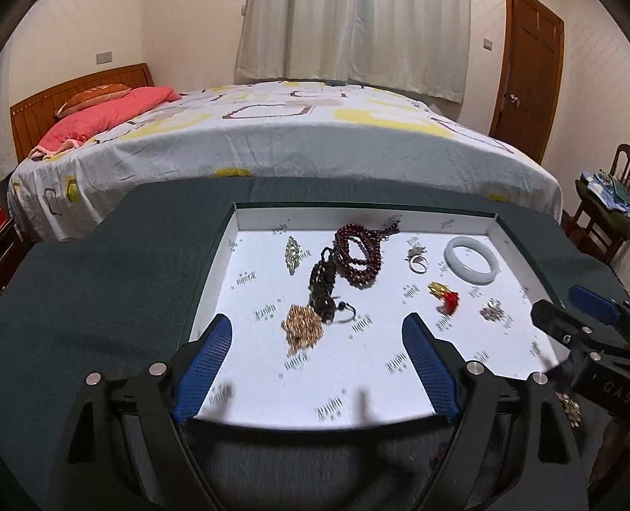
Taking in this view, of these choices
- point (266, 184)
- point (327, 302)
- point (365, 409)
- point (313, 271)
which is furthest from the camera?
point (266, 184)

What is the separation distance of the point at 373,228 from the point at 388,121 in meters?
0.319

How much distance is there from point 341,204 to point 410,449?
22.8 centimetres

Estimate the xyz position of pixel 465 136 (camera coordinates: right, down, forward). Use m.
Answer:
(0.350, -0.277, 0.462)

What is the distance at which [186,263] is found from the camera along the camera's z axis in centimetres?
23.2

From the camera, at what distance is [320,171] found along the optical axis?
1.427 feet

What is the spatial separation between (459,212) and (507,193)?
0.323m

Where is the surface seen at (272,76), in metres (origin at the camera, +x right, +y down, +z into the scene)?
(-0.294, -1.228, 1.386)

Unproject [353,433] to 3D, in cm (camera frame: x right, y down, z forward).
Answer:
(2.3, 11.0, 12.6)

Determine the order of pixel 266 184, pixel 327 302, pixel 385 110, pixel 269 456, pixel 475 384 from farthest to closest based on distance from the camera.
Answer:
pixel 385 110 > pixel 266 184 > pixel 327 302 > pixel 269 456 > pixel 475 384

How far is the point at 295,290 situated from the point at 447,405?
0.160 m

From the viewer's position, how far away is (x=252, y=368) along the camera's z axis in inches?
6.17

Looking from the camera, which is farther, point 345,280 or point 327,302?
point 345,280

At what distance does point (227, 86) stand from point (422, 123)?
5.195 ft

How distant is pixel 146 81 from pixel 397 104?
75.31 inches

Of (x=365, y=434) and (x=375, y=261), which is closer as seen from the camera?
(x=365, y=434)

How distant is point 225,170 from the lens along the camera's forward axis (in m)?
0.437

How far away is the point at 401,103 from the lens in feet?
2.932

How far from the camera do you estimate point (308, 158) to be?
0.428 m

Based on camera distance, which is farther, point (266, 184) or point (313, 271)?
point (266, 184)

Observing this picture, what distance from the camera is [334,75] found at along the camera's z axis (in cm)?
134.8

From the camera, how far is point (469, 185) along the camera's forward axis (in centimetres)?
43.0

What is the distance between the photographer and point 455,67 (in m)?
1.204
